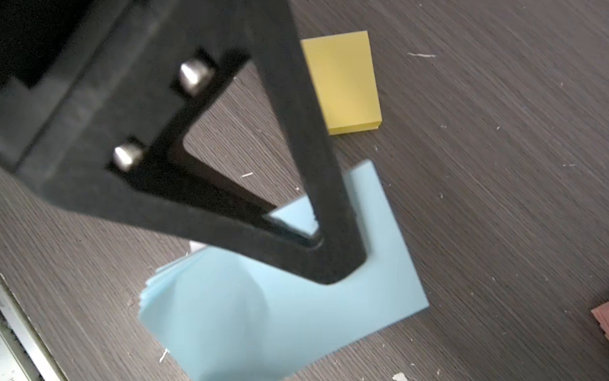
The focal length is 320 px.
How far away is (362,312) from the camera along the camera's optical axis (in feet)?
0.336

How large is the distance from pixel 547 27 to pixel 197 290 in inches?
13.38

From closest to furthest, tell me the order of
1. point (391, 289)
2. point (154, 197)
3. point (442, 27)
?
point (154, 197) → point (391, 289) → point (442, 27)

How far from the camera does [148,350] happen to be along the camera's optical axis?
0.230m

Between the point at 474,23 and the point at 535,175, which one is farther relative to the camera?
the point at 474,23

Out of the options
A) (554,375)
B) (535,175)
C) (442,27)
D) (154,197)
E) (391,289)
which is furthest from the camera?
(442,27)

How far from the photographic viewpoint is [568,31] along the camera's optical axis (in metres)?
0.288

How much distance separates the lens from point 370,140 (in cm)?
26.7

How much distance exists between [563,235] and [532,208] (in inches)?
1.11

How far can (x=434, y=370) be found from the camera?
226 millimetres

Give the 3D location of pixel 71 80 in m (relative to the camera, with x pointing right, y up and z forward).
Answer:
(-0.044, 0.019, 0.060)

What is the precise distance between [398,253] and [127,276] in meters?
0.227

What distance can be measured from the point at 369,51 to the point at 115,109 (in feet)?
0.806

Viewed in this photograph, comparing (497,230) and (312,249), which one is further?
(497,230)

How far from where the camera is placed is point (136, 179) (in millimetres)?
74

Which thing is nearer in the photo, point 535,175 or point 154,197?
point 154,197

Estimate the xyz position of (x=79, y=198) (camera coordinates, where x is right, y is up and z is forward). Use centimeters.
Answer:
(-4.9, -0.2, 6.8)

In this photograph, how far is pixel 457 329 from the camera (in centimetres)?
23.2

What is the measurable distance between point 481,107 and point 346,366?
21.8 cm

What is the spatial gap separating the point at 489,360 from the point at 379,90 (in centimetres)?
20.9

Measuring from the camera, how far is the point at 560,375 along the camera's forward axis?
22.5 cm

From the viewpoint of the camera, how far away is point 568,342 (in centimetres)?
23.0

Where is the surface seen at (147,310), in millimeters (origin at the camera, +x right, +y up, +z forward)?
(-47, -34, 92)
